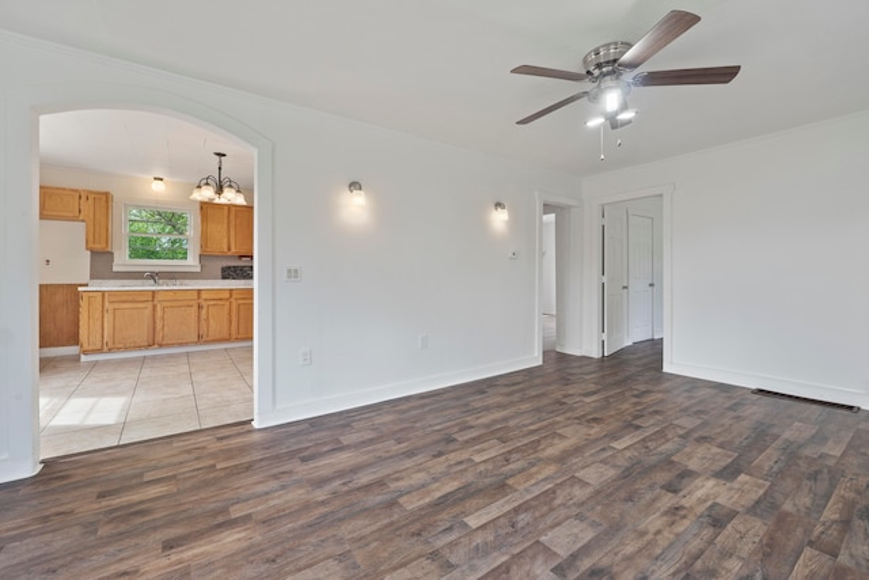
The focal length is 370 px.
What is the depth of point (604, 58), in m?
2.182
